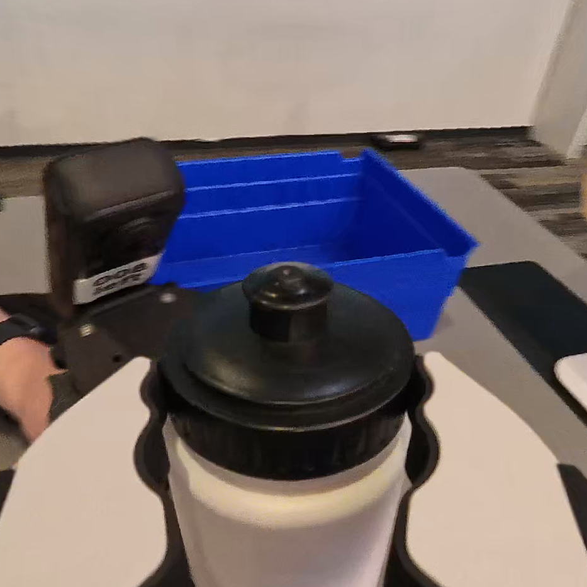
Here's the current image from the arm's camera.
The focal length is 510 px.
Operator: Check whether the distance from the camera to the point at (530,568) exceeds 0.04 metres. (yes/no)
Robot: yes
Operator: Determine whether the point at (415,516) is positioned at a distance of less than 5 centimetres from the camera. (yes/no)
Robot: no
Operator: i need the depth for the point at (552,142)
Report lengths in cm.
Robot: I'd estimate 335.2 centimetres.
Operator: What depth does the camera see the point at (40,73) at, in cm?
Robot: The point at (40,73) sits about 258.9 centimetres away.
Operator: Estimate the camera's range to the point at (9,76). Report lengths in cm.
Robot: It's about 255.6 centimetres away.
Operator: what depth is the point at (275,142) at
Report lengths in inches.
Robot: It's roughly 121.2 inches from the lens.
